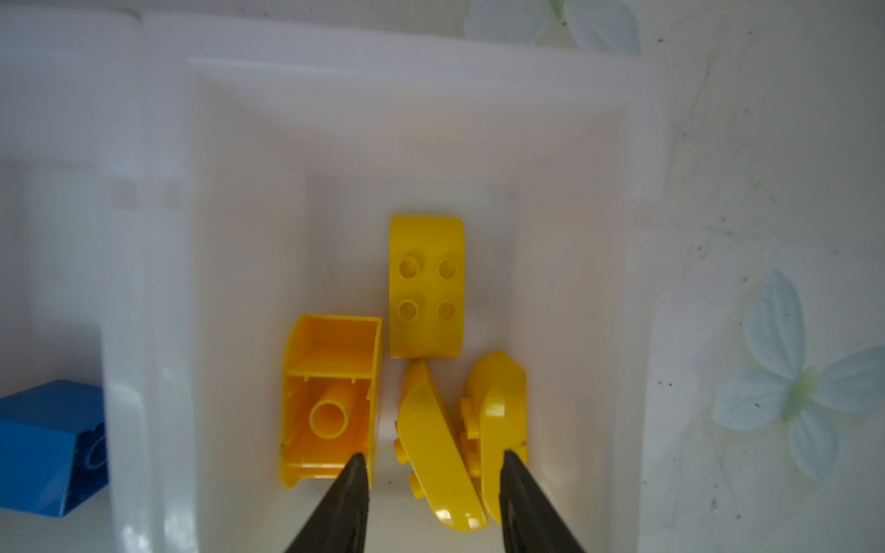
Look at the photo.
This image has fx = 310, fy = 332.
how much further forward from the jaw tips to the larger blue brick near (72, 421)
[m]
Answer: 0.02 meters.
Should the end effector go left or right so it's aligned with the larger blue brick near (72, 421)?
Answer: Left.
